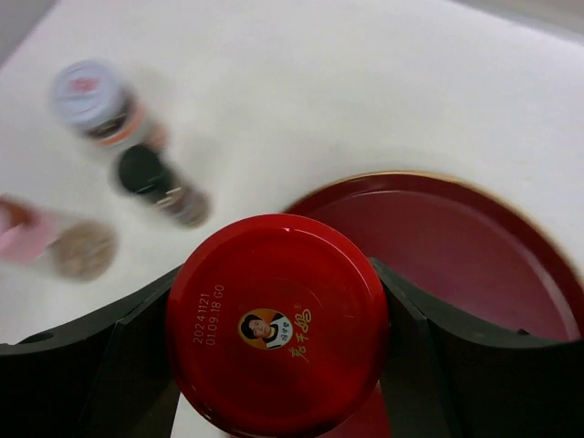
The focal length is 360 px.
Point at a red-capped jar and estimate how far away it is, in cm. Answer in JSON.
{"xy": [278, 319], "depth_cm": 10.0}
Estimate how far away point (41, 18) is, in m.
0.471
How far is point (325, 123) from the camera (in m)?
0.365
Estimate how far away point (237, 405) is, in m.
0.096
